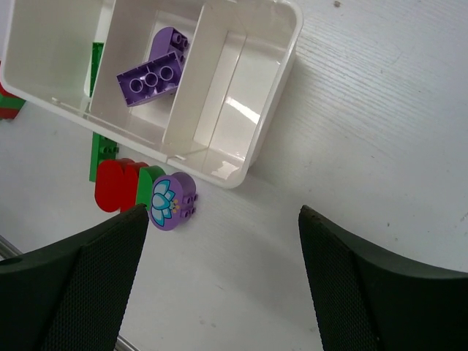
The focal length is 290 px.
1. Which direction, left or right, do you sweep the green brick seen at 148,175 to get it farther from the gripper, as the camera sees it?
left
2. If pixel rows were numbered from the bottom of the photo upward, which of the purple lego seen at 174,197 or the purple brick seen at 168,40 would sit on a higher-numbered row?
the purple brick
